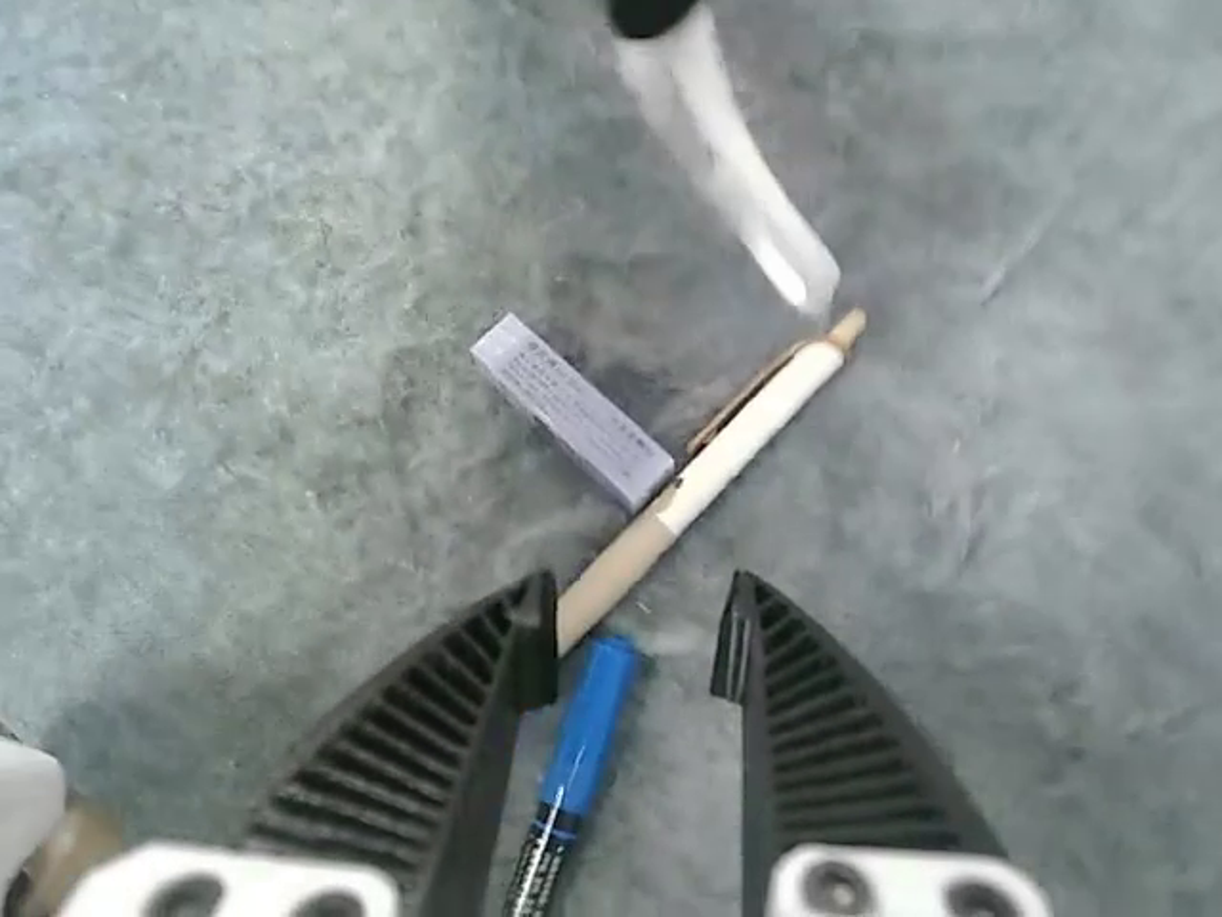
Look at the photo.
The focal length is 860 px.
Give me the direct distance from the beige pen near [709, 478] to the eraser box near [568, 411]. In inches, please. 1.5 inches.
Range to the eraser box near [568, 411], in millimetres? 216 millimetres.
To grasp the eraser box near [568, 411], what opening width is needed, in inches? 0.6 inches.
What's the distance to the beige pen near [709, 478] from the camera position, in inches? 8.4 inches.
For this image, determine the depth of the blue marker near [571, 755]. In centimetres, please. 19.8 centimetres.
